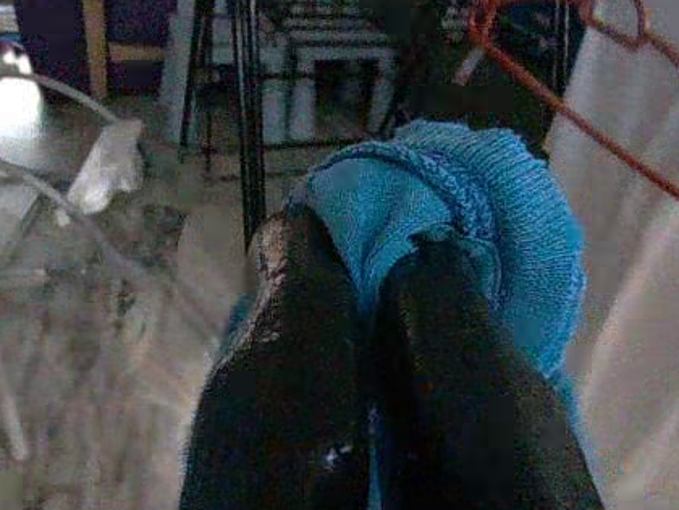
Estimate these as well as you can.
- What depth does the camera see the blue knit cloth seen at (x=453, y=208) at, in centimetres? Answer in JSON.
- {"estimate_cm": 8.6}
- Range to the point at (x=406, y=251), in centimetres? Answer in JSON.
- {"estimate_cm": 7.9}
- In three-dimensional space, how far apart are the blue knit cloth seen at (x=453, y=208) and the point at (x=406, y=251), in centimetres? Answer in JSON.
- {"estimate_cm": 1.1}
